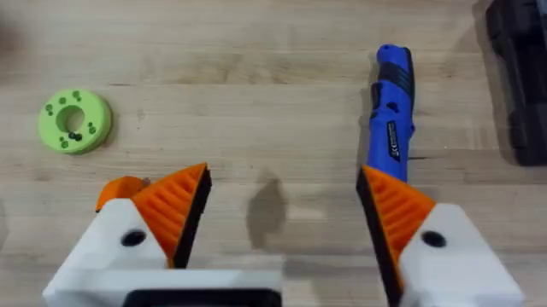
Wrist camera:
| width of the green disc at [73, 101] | 91 millimeters |
